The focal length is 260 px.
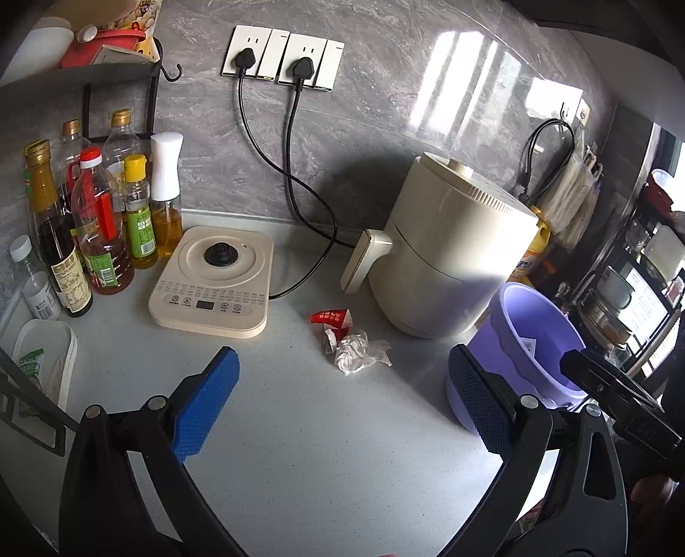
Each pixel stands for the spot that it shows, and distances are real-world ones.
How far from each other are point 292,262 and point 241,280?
12.7 cm

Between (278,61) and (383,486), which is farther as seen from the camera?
(278,61)

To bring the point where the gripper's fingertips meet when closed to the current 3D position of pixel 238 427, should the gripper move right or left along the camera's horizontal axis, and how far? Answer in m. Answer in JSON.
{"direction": "left", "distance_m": 0.112}

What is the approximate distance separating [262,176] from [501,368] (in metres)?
0.455

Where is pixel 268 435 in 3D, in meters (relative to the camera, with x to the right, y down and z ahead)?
(-0.079, 0.174, 0.239)

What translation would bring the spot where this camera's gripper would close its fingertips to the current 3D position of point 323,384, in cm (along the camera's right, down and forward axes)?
(-2.3, 10.3, 17.9)

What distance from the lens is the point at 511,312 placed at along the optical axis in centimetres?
33.6

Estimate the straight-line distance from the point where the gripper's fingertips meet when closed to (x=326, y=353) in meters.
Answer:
0.230

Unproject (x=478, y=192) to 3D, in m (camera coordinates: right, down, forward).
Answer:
(0.162, -0.097, 0.272)

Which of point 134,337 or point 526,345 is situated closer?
point 134,337

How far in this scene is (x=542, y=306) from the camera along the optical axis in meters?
0.320

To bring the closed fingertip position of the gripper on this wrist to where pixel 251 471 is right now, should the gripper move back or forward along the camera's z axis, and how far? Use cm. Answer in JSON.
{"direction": "forward", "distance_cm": 7.0}

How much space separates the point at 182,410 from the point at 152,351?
27.8 centimetres

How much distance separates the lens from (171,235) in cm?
37.7

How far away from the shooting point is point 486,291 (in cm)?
35.8

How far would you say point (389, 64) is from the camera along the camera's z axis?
0.325 m

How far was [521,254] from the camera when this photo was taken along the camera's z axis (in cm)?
34.7

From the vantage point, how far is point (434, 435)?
0.285 m

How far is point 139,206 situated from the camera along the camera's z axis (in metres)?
0.294

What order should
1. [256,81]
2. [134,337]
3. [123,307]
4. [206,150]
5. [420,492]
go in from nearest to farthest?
[420,492] < [134,337] < [123,307] < [256,81] < [206,150]

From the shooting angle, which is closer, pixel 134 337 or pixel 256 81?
pixel 134 337

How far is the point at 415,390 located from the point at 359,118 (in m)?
0.434

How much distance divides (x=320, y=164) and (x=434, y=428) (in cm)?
44.9

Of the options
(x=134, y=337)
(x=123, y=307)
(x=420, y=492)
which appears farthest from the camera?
(x=123, y=307)

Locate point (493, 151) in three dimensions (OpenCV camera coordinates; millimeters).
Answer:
(331, -268, 459)

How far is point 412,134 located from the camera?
419 millimetres

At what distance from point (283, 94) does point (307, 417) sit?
1.486 feet
